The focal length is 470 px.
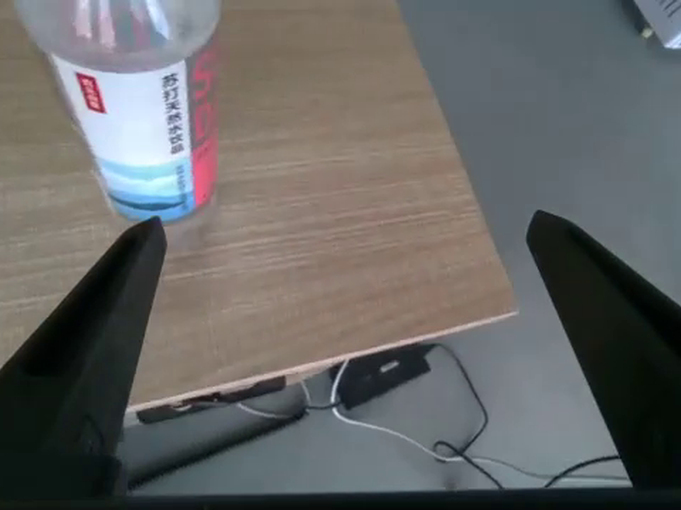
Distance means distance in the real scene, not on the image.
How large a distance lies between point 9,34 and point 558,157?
4.626ft

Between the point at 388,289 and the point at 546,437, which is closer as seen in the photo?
the point at 388,289

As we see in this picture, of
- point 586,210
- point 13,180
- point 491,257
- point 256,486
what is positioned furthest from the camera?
point 586,210

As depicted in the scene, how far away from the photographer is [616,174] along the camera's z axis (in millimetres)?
1424

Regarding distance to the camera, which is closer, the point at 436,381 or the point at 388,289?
the point at 388,289

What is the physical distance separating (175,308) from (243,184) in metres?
0.085

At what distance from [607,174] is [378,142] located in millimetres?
1350

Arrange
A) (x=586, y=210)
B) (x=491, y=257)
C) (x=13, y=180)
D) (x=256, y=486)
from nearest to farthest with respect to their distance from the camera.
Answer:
(x=13, y=180) < (x=491, y=257) < (x=256, y=486) < (x=586, y=210)

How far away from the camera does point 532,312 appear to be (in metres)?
1.165

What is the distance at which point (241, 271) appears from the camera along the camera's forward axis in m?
0.256

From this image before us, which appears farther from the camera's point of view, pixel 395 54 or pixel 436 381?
pixel 436 381

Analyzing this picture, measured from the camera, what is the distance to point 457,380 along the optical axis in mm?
1063

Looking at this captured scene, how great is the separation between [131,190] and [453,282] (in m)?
0.193

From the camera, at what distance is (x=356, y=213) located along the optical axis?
29.0 cm

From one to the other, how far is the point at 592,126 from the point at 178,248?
1562 millimetres

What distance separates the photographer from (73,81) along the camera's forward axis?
124mm

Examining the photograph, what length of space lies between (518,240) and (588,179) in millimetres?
359

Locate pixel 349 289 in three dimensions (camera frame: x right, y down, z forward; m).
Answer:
(0.005, 0.020, 0.269)

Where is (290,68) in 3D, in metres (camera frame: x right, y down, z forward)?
(-0.036, -0.130, 0.316)

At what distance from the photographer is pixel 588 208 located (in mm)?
1336

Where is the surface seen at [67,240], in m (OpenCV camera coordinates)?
(-0.147, -0.008, 0.235)

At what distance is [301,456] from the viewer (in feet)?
2.946

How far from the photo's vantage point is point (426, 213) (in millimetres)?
304
